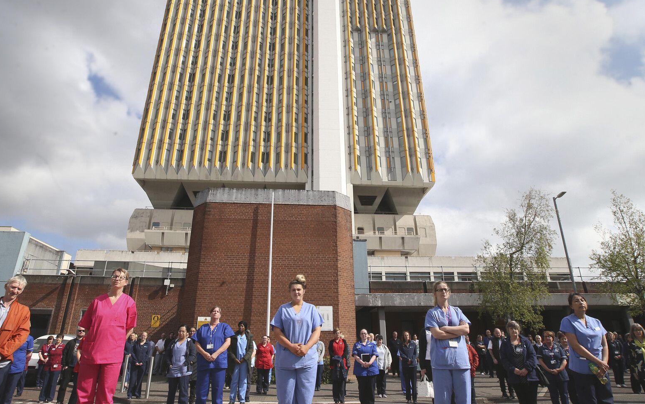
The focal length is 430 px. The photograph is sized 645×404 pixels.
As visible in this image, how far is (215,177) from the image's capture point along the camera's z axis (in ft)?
156

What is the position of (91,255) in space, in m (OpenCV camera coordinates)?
(-24.89, 5.73, 46.53)

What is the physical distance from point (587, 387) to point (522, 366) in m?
2.67

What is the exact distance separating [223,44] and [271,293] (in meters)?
42.4

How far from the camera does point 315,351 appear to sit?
15.8 ft

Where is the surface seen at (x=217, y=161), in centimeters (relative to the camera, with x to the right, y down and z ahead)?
(-1169, -454, 4812)

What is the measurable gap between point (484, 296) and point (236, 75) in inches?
1545

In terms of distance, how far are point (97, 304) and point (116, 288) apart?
25 centimetres

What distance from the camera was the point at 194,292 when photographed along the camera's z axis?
1893 centimetres

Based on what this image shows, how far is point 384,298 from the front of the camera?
76.1ft

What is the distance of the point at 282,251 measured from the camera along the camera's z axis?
65.1 feet

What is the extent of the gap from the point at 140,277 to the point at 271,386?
8.87 m

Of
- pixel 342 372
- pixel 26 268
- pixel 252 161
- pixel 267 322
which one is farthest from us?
pixel 252 161

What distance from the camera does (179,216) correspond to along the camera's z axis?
4924 centimetres

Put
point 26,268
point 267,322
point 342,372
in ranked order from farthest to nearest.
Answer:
point 26,268, point 267,322, point 342,372

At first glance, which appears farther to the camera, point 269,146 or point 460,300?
point 269,146

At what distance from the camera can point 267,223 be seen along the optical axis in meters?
20.4

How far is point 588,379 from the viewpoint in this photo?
17.2 feet

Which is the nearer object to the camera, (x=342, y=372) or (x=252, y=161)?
(x=342, y=372)

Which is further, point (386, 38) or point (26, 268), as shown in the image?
point (386, 38)

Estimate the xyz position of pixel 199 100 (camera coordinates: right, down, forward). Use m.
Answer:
(-14.28, -11.83, 50.07)

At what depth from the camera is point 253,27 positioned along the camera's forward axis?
178 feet

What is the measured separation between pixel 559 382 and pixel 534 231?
17.6 m
